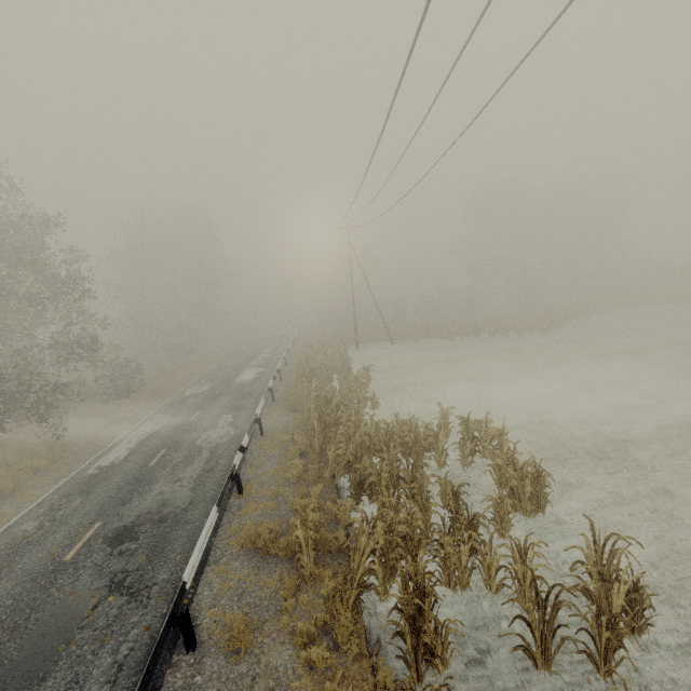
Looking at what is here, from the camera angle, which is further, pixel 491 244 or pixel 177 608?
pixel 491 244

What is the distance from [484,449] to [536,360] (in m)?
14.6

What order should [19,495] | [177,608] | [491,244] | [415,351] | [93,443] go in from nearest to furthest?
[177,608], [19,495], [93,443], [415,351], [491,244]

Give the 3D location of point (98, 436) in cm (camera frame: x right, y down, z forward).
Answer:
(-1402, 519, 1964)

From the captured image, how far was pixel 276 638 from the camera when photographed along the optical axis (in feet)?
21.6

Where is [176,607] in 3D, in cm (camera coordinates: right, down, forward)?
(-325, 504, 665)

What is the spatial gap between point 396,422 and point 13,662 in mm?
11352

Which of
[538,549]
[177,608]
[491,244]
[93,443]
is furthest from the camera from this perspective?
[491,244]

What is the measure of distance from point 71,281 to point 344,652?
68.3 feet

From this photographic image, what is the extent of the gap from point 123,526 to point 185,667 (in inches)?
219

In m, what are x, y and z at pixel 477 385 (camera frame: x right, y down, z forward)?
(7.93, 2.43, 20.70)

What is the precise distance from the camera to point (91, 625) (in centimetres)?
716

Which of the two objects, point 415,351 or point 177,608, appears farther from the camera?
point 415,351

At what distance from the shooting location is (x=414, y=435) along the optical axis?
12312mm

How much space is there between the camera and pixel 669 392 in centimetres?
1570

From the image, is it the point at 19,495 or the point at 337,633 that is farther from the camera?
the point at 19,495

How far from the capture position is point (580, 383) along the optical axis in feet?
60.5

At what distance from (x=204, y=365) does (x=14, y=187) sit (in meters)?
22.3

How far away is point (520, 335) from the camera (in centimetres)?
3034

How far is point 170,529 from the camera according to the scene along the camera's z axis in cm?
998

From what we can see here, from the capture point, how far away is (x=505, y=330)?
31078 millimetres
